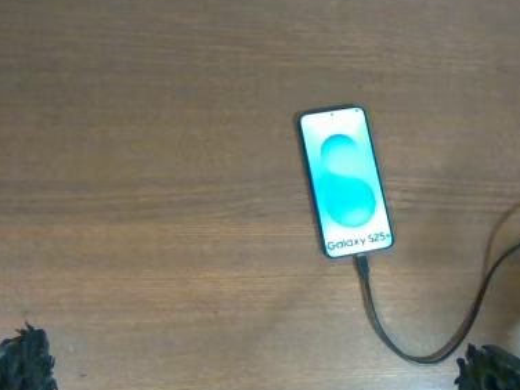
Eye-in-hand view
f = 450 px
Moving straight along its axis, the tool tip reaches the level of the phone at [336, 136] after 40 cm.
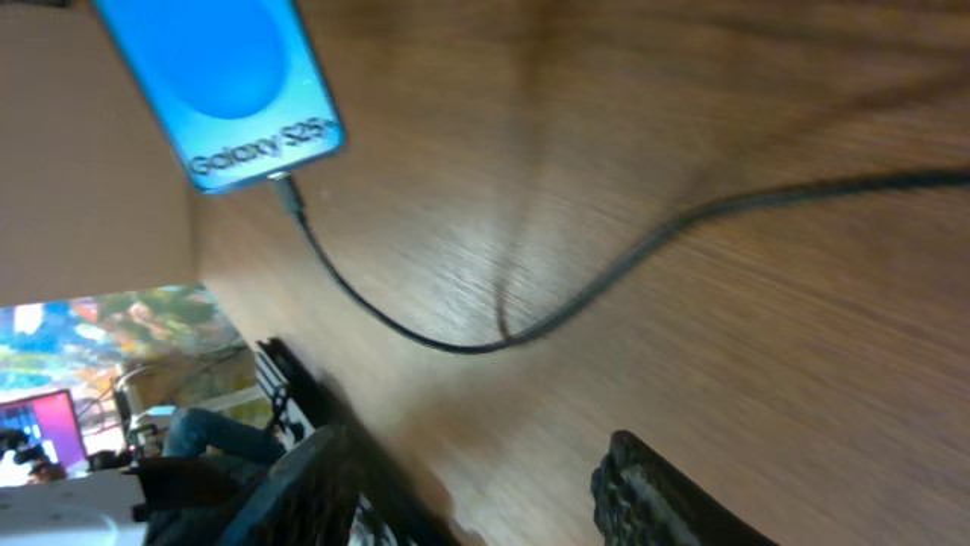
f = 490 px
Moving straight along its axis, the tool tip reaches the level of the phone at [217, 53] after 15 cm.
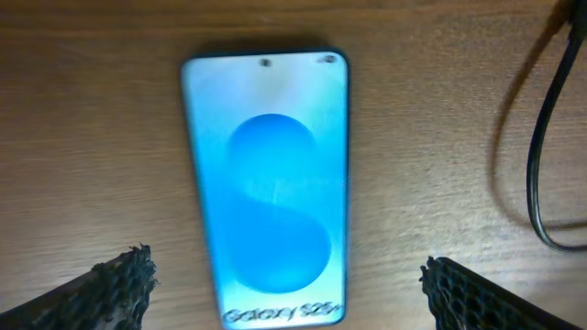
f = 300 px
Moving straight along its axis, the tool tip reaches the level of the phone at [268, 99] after 7 cm.
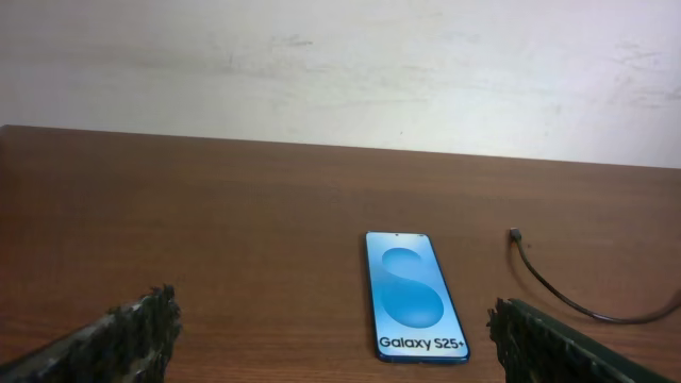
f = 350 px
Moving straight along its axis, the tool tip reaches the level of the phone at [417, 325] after 14 cm.
